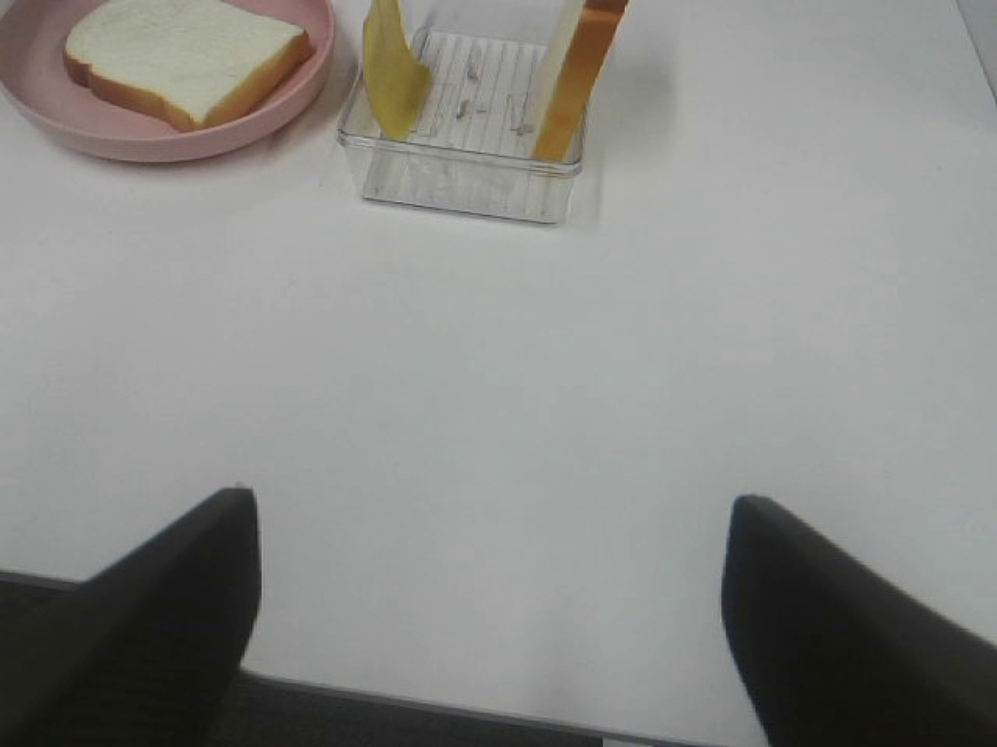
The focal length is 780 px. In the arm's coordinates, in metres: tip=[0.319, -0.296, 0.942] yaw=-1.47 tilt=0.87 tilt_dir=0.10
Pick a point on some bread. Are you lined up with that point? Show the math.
Bread: pixel (192, 63)
Going straight down, the gripper lands at: (486, 688)
Error right in the picture ~ -0.174 m
Error up in the picture ~ 0.344 m
Picture right, in the arm's axes = (cos(yaw), sin(yaw)) = (cos(-1.47), sin(-1.47)) = (0.101, -0.995)
Picture up, in the arm's axes = (-sin(yaw), cos(yaw)) = (0.995, 0.101)
Move = error right * picture right + error up * picture up = -0.174 * (0.101, -0.995) + 0.344 * (0.995, 0.101) = (0.325, 0.208) m
Goal = tip + move = (0.319, -0.296) + (0.325, 0.208) = (0.644, -0.088) m
Distance to move = sqrt(0.325**2 + 0.208**2) = 0.386 m
Lined up (within 0.02 m)? 0.386 >= 0.02, so no
